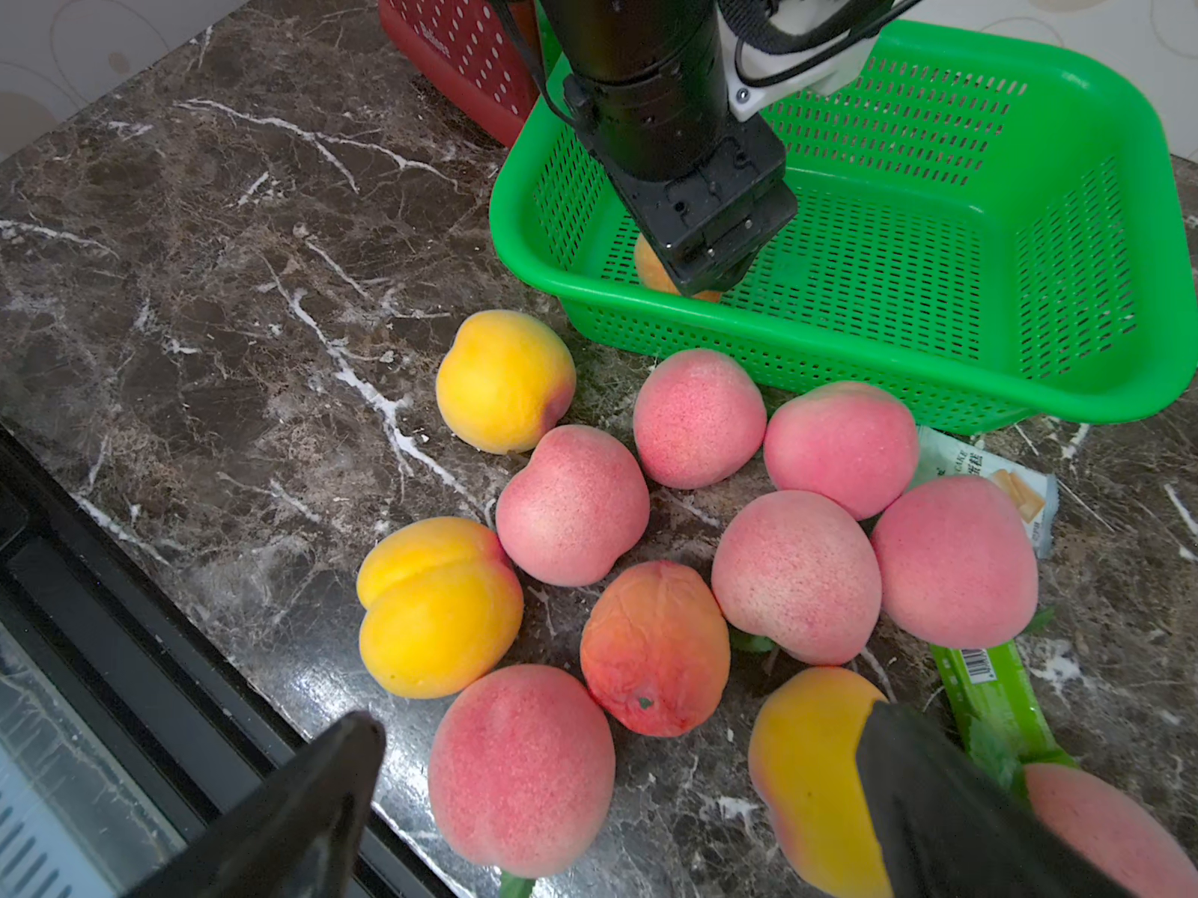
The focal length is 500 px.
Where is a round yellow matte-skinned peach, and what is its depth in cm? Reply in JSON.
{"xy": [505, 372], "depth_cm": 28.0}
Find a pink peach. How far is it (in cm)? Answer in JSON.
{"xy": [794, 566], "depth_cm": 22.5}
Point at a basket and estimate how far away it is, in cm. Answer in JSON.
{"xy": [974, 272], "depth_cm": 38.4}
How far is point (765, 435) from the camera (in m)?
0.293
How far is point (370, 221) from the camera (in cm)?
41.9
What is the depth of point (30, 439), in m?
0.348
